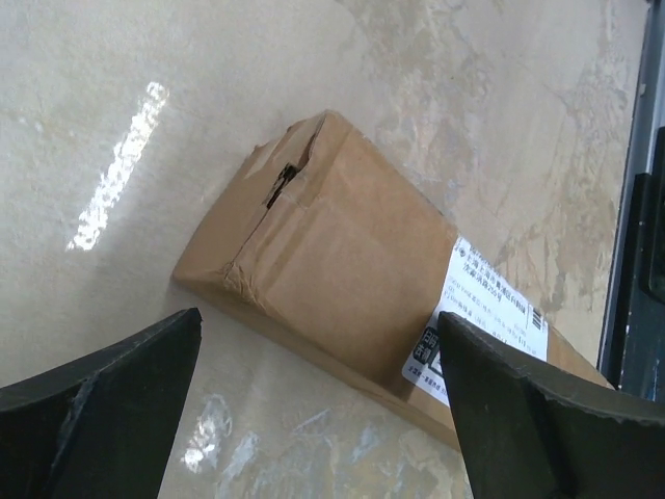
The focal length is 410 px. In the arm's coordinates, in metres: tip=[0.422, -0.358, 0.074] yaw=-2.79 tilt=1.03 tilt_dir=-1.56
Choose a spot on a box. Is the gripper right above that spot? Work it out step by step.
Box: pixel (319, 248)
Where the gripper would land: (316, 319)
Error right in the image ≈ -0.011 m
Error up in the image ≈ 0.023 m
Image right, in the arm's axes = (cos(yaw), sin(yaw)) = (cos(-2.79), sin(-2.79)) = (-0.939, -0.344)
Image up, in the arm's axes = (-sin(yaw), cos(yaw)) = (0.344, -0.939)
Move = error right · image right + error up · image up = -0.011 · (-0.939, -0.344) + 0.023 · (0.344, -0.939) = (0.018, -0.018) m
Goal = tip + move = (0.422, -0.358) + (0.018, -0.018) = (0.440, -0.376) m
Length of the move = √(0.018² + (-0.018)²) = 0.025 m
Lined up (within 0.02 m)? 0.025 ≥ 0.02, so no
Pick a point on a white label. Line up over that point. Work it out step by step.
White label: pixel (476, 293)
Where the gripper would land: (316, 319)
Error right in the image ≈ 0.064 m
Error up in the image ≈ 0.009 m
Image right, in the arm's axes = (cos(yaw), sin(yaw)) = (cos(-2.79), sin(-2.79)) = (-0.939, -0.344)
Image up, in the arm's axes = (-sin(yaw), cos(yaw)) = (0.344, -0.939)
Move = error right · image right + error up · image up = 0.064 · (-0.939, -0.344) + 0.009 · (0.344, -0.939) = (-0.057, -0.030) m
Goal = tip + move = (0.422, -0.358) + (-0.057, -0.030) = (0.365, -0.388) m
Length of the move = √((-0.057)² + (-0.030)²) = 0.064 m
Lined up to begin with (within 0.02 m)? 0.064 ≥ 0.02, so no
